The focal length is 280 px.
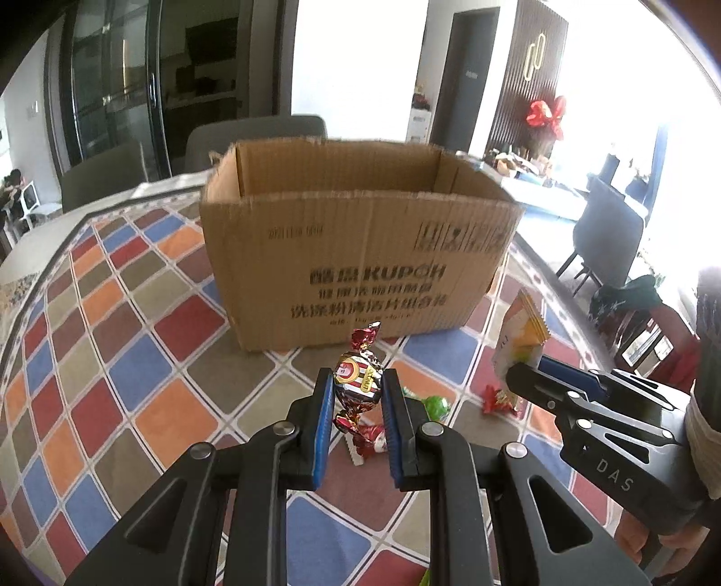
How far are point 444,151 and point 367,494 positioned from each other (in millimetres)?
340

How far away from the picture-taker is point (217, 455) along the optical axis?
69 mm

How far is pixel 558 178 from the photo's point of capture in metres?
2.171

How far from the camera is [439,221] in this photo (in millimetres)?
169

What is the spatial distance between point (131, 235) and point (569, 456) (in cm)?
58.8

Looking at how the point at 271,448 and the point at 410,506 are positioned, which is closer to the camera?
the point at 271,448

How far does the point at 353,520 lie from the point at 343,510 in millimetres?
11

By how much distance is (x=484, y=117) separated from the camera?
1.932 m

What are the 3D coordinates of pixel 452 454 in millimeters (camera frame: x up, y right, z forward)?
(-42, 27, 68)

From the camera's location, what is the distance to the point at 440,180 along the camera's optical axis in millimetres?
287

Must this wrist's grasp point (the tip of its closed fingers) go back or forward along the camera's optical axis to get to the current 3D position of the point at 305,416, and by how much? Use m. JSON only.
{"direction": "back", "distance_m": 0.039}

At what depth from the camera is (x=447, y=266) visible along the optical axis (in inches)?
8.00

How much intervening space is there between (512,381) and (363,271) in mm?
122

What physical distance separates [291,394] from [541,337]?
0.192 meters

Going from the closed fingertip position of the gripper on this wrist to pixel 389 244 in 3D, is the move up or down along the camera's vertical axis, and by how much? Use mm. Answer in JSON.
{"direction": "up", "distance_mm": 75}

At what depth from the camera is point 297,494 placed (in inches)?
6.58

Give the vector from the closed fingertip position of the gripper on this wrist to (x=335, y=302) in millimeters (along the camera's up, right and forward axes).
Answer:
(38, -16, 79)

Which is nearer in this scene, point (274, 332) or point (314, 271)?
point (314, 271)

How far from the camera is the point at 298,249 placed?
16.5 centimetres

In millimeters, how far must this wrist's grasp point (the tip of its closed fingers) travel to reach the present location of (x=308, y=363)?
123

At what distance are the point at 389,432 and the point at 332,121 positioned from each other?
4.663ft

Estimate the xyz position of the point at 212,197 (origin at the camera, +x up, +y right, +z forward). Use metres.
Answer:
(0.069, -0.091, 0.148)

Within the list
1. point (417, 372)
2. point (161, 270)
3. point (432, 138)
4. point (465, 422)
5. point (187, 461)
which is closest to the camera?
point (187, 461)

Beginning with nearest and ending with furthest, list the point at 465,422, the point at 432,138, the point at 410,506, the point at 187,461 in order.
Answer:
the point at 187,461, the point at 410,506, the point at 465,422, the point at 432,138

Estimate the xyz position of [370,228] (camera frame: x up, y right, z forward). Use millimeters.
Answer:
(48, 8, 165)

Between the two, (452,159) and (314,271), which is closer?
(314,271)

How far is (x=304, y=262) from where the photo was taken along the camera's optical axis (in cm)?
17.4
